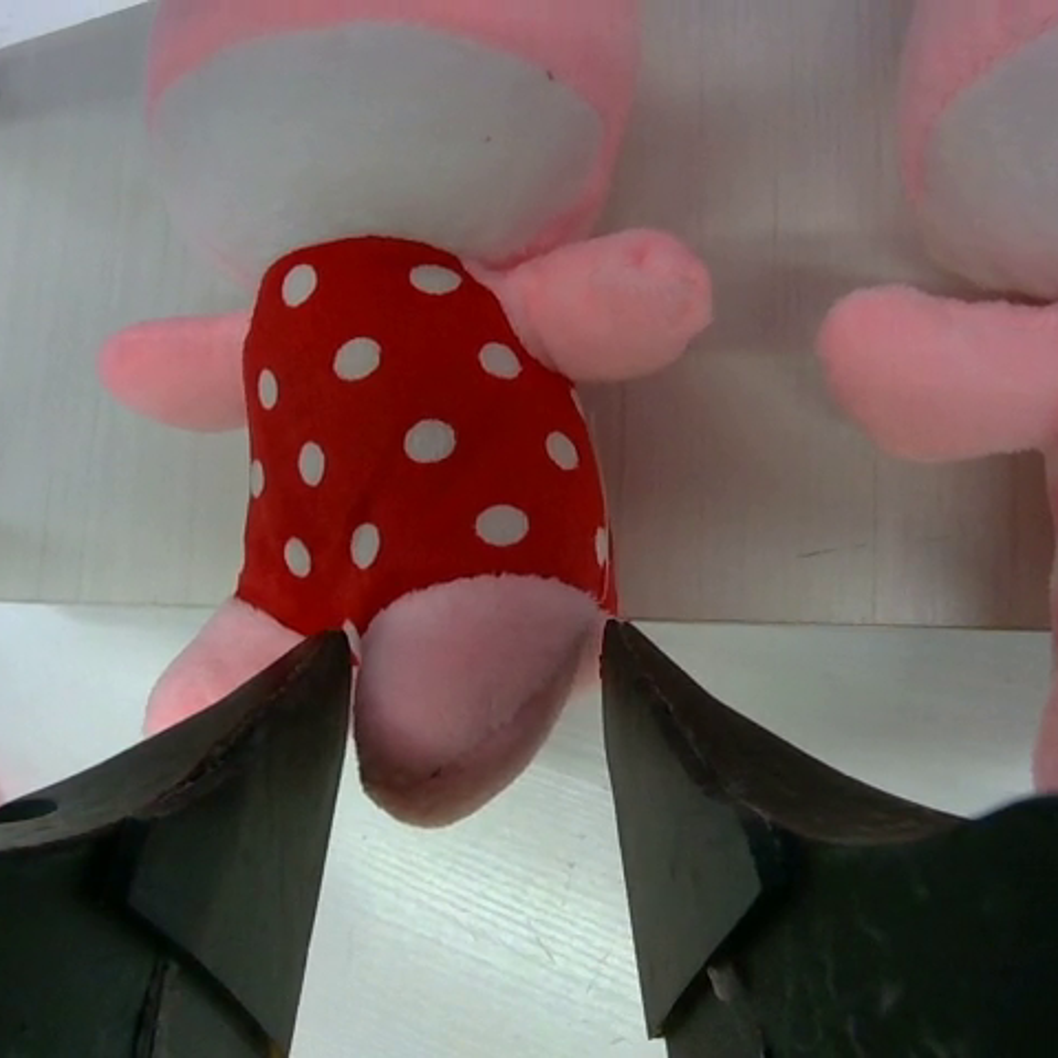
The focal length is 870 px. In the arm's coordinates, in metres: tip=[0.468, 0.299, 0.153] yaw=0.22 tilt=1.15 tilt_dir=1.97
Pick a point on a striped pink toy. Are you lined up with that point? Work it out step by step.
Striped pink toy: at (1052, 111)
Spot straight below the gripper: (473, 648)
Gap right in the picture ≈ 0.094 m
Gap up in the picture ≈ 0.067 m
Picture right, in the arm's axes = (cos(yaw), sin(yaw)) = (cos(0.22), sin(0.22)) = (0.976, 0.218)
Picture up, in the arm's axes = (-sin(yaw), cos(yaw)) = (-0.218, 0.976)
Move = gap right × picture right + gap up × picture up = 0.094 × (0.976, 0.218) + 0.067 × (-0.218, 0.976) = (0.077, 0.086) m
New position = tip + move = (0.468, 0.299) + (0.077, 0.086) = (0.545, 0.385) m
Length of the move = √(0.077² + 0.086²) = 0.115 m
Lined up (within 0.02 m)? 0.115 ≥ 0.02, so no
